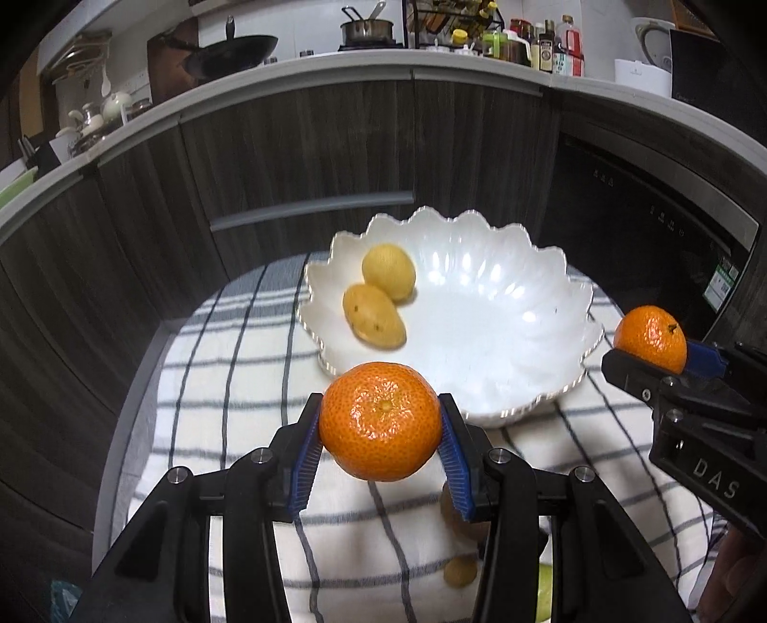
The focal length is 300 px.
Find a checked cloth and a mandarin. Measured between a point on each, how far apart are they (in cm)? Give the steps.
Checked cloth: at (368, 550), depth ≈ 16.1 cm
Mandarin: at (379, 414), depth ≈ 9.1 cm
Difference across the image ≈ 12.8 cm
Depth difference = 16.1 - 9.1 = 7.0 cm
Total distance = √(difference across the image² + depth difference²) = √(12.8² + 7.0²) = 14.6 cm
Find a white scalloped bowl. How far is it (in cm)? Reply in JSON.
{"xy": [502, 334], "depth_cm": 29.2}
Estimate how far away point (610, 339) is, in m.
0.279
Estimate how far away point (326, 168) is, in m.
0.661
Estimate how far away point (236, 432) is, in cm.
22.8
